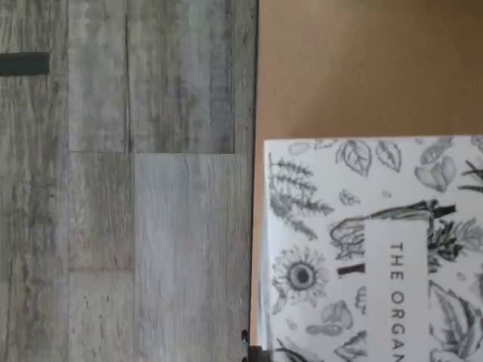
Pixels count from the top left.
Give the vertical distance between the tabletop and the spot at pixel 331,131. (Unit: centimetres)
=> 0.0 cm
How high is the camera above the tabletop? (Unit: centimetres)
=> 29.9 cm
